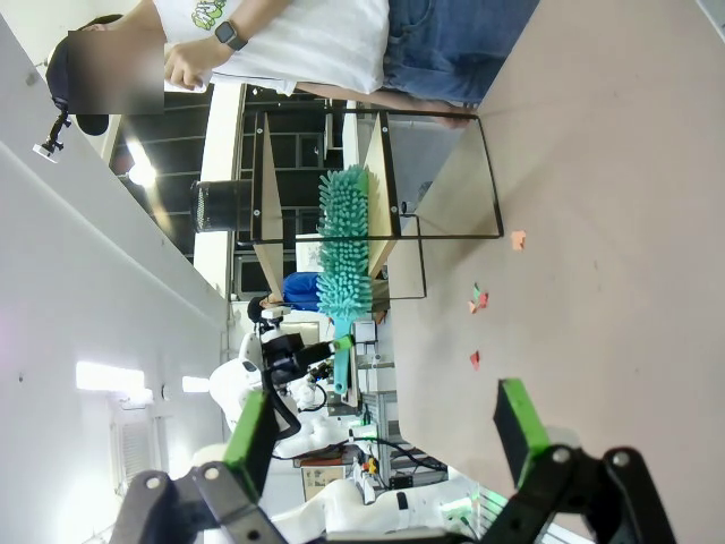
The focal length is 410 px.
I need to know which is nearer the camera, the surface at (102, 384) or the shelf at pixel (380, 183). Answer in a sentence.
Of the surface at (102, 384) and the shelf at pixel (380, 183), the lower depth value goes to the shelf at pixel (380, 183).
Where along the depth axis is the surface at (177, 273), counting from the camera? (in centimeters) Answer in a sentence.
The surface at (177, 273) lies at roughly 387.5 cm from the camera.
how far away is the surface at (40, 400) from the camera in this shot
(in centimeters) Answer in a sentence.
From where the picture was taken, the surface at (40, 400) is about 159.7 cm away.
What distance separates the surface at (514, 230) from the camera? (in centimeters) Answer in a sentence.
Seen from the camera, the surface at (514, 230) lies at a depth of 51.1 cm.
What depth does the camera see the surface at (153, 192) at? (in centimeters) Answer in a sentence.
Seen from the camera, the surface at (153, 192) lies at a depth of 503.7 cm.
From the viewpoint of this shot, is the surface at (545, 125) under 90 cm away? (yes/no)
Yes
